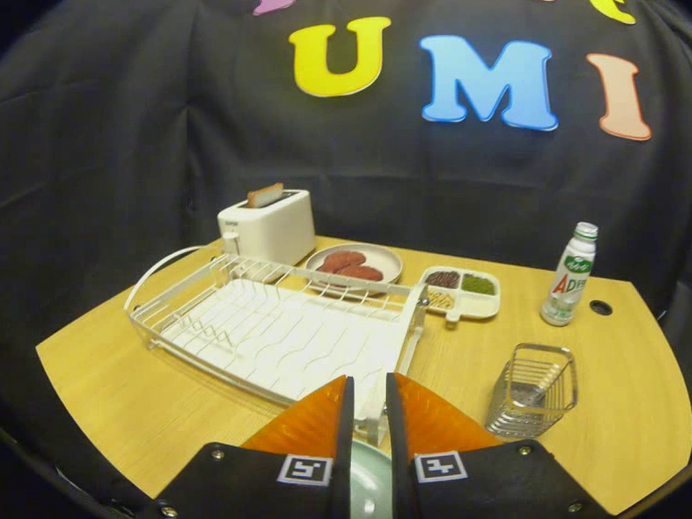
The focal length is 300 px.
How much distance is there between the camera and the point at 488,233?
752 millimetres

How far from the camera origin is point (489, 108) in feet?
1.997

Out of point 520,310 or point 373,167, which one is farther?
point 373,167

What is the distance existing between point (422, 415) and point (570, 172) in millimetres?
802

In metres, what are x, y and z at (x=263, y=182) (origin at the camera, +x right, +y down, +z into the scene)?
(-0.275, -0.287, 0.938)

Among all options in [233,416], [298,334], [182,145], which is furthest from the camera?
[182,145]

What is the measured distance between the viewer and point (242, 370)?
0.358 meters

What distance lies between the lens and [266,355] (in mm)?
389

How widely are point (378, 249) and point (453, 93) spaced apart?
1.675ft

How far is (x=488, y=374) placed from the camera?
348 millimetres

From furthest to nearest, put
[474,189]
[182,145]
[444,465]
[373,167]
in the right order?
1. [182,145]
2. [373,167]
3. [474,189]
4. [444,465]

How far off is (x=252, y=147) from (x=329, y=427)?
98.8 centimetres

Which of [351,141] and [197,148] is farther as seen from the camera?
[197,148]

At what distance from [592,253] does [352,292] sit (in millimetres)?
416

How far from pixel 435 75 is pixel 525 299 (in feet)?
2.185

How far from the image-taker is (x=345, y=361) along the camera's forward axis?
0.374m

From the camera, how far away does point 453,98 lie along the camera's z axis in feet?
2.079

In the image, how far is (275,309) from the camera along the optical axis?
1.622ft

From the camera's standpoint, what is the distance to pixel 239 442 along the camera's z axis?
0.262m

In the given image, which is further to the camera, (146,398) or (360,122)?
(360,122)

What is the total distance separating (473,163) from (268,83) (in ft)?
2.249

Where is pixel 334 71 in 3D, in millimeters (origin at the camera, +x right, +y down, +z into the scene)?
(-48, -617, 706)

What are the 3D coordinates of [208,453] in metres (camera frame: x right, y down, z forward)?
(-0.043, 0.066, 0.064)
